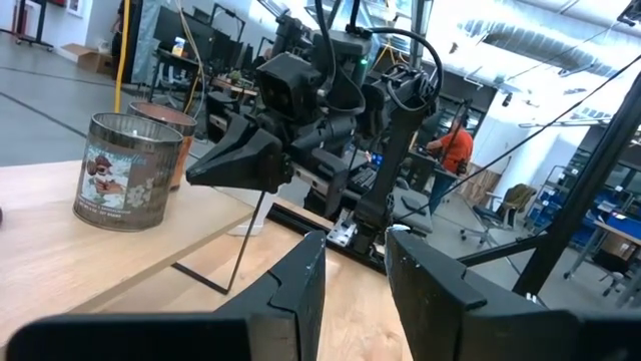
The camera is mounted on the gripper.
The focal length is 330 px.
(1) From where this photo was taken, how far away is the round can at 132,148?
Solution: 28.3 centimetres
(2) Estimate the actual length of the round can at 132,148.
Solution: 10.8 centimetres
